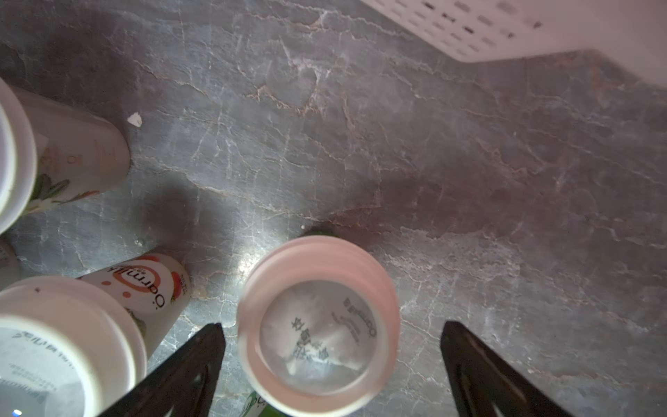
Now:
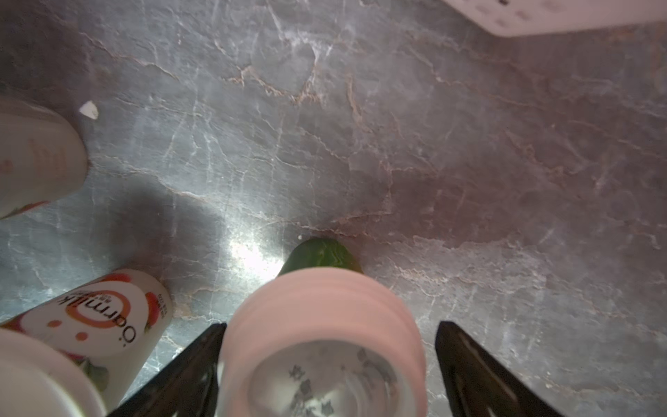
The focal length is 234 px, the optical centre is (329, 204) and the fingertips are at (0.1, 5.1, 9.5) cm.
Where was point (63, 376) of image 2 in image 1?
[118, 317]
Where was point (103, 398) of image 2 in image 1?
[144, 342]
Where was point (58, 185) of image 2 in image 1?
[108, 178]
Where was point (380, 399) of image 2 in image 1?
[364, 344]
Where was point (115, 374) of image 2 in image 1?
[150, 328]
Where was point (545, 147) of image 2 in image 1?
[509, 151]
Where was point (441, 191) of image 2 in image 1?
[423, 188]
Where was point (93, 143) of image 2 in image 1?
[135, 146]
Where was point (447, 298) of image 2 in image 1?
[432, 284]
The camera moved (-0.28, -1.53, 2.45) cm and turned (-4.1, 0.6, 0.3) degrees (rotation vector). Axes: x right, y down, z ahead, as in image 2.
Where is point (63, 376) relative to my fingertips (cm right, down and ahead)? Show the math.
Match in image 1: (118, 317)
Lens distortion: small
With the camera's turn undone = (118, 317) rotated by (4.1, -0.6, -0.3) degrees = (121, 299)
Disparity in y = 299 − 376 = -77 px
Pixels from centre = 299 − 204 = 95 px
Depth = (focal length × move down − pixels from centre × move ahead) ÷ disparity = (234 × (-1.53) − 95 × 2.45) ÷ (-77) = (-358.02 − 232.75) ÷ (-77) = -590.77 ÷ (-77) = 7.7 cm
Right of the camera ≈ -8.8 cm
Down from the camera ≈ 5.3 cm
Offset = (right, down, depth) − fingertips = (-8.8, 5.3, 7.7) − (0.1, 5.1, 9.5) = (-8.9, 0.2, -1.8) cm
Would closing now pinch that exact spot? no
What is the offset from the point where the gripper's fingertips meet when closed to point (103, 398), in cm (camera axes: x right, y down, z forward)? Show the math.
Match in image 1: (144, 342)
Lens distortion: small
With the camera's turn undone = (144, 342) rotated by (4.1, -0.6, -0.3) degrees = (148, 322)
Disparity in y = 322 − 398 = -76 px
Pixels from centre = 322 − 204 = 118 px
Depth = (focal length × move down − pixels from centre × move ahead) ÷ disparity = (234 × (-1.53) − 118 × 2.45) ÷ (-76) = (-358.02 − 289.1) ÷ (-76) = -647.12 ÷ (-76) = 8.5 cm
Right of the camera ≈ -8.2 cm
Down from the camera ≈ 6.6 cm
Offset = (right, down, depth) − fingertips = (-8.2, 6.6, 8.5) − (0.1, 5.1, 9.5) = (-8.3, 1.5, -1.0) cm
Would closing now pinch that exact spot? no
